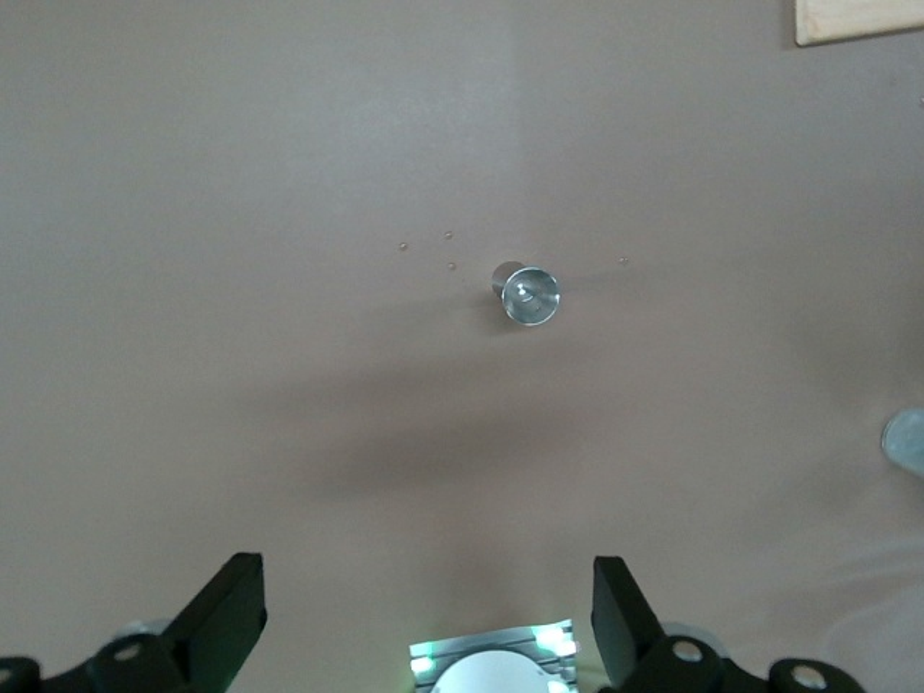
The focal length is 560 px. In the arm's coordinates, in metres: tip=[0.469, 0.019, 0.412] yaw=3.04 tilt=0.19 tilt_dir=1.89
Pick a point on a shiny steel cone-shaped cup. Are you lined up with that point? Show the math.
Shiny steel cone-shaped cup: at (527, 289)
Going straight down, the gripper lands at: (424, 308)
Offset right in the picture ≈ 0.105 m
Offset up in the picture ≈ 0.018 m
Picture right, in the arm's axes = (cos(yaw), sin(yaw)) = (cos(3.04), sin(3.04)) = (-0.995, 0.101)
Picture up, in the arm's axes = (-sin(yaw), cos(yaw)) = (-0.101, -0.995)
Move = offset right × picture right + offset up × picture up = 0.105 × (-0.995, 0.101) + 0.018 × (-0.101, -0.995) = (-0.106, -0.007) m
Goal = tip + move = (0.469, 0.019) + (-0.106, -0.007) = (0.363, 0.012) m
Length of the move = √((-0.106)² + (-0.007)²) = 0.106 m
Lined up (within 0.02 m)? 0.106 ≥ 0.02, so no
